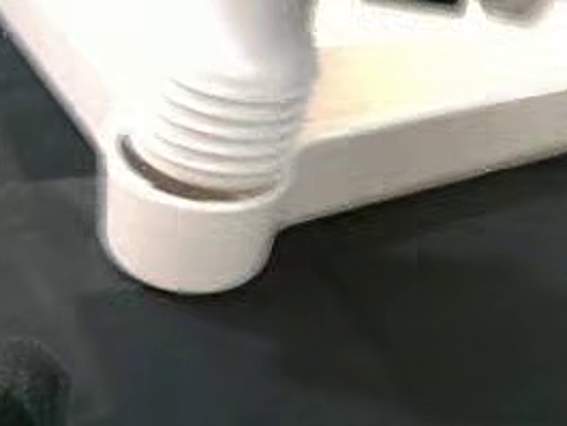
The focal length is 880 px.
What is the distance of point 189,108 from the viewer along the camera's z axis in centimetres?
21.6

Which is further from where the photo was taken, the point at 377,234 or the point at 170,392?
the point at 377,234

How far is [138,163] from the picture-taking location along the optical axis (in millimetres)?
232

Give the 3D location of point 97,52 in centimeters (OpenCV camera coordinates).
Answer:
(-5.8, -4.9, 27.3)

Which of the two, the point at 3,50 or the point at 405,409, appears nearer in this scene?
the point at 405,409

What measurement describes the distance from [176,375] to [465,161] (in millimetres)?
137

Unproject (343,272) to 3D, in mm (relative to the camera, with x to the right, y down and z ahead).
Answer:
(17, 18, 256)

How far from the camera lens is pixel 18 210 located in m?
0.247

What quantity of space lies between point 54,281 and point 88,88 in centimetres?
7.1

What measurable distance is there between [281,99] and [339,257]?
0.063 meters

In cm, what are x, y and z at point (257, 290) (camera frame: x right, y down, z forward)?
(-0.7, 2.2, 24.2)

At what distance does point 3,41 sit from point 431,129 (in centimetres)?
15.8

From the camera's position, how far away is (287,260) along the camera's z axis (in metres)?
0.254

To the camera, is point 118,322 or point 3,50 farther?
point 3,50

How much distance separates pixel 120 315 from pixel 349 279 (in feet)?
0.226

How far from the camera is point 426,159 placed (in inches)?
11.24

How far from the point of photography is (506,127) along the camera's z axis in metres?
0.302

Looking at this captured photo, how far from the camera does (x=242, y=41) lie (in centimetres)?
20.4

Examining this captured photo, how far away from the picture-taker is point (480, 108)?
0.938 feet

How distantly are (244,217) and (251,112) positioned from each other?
0.029 m

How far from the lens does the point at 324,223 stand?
0.273 metres
